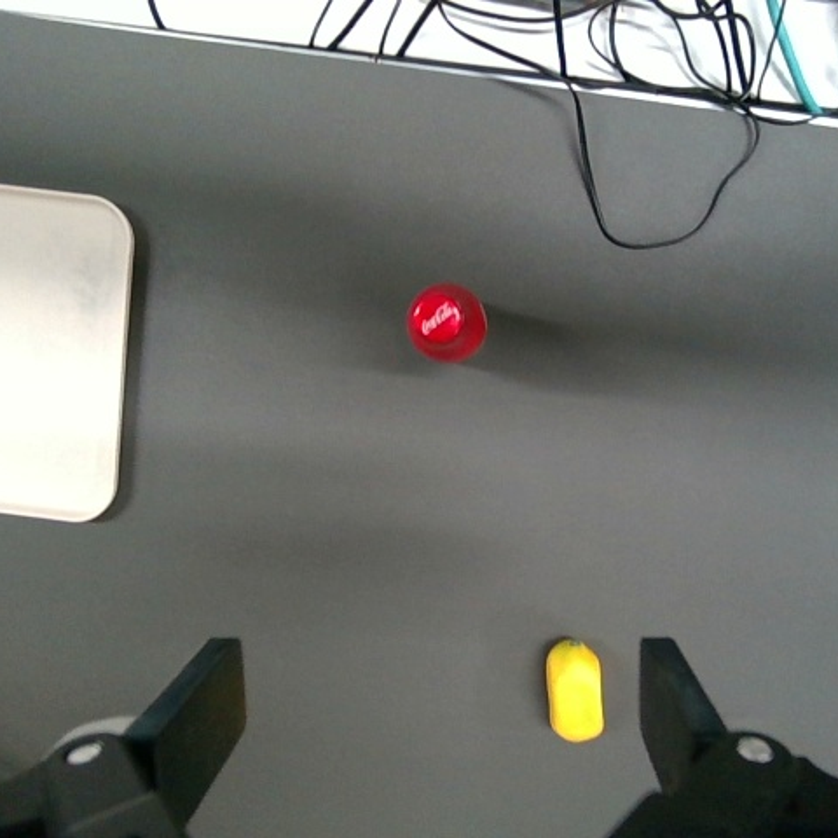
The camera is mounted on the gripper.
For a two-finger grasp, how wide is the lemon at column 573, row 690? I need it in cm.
It measures about 4.4 cm.

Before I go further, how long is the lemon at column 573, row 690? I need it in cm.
8.1 cm, roughly.

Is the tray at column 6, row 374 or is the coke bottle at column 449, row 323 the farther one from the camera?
The tray lies farther out.

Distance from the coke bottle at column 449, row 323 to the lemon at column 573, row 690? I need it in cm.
Somewhere around 32.5 cm.

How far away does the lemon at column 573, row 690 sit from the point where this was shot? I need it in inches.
About 20.8 in.

